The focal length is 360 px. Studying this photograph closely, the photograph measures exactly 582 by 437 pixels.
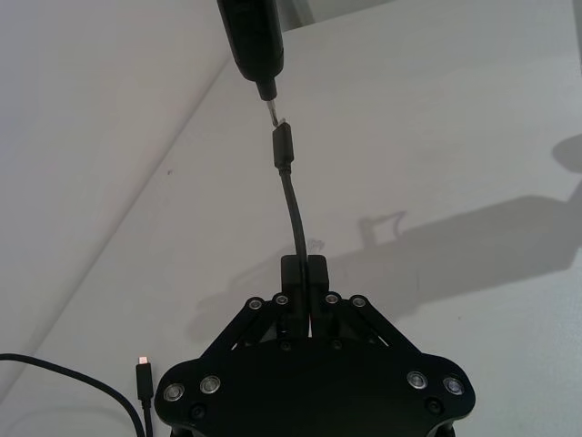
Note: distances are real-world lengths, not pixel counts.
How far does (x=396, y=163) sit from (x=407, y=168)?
1.6cm

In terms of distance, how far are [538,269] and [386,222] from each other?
4.75 inches

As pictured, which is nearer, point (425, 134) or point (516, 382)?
point (516, 382)

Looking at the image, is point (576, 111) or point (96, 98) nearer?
point (576, 111)

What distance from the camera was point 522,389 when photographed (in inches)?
8.41

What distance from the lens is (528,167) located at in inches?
12.36

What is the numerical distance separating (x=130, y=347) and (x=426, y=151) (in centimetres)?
35.0

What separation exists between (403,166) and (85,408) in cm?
37.5

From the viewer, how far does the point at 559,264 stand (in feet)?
0.829

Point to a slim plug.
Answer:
(283, 146)

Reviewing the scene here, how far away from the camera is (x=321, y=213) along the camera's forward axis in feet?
1.184

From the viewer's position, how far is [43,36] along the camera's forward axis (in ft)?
1.380

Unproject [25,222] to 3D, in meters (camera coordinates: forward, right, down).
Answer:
(0.404, -0.302, 0.003)

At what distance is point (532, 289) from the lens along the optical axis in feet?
0.814

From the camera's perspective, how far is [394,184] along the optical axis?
0.352 meters

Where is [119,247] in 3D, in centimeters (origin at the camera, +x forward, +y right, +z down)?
(44.3, -21.2, 3.4)

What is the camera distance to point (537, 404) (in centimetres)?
20.7

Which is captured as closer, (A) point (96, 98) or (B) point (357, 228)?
(B) point (357, 228)
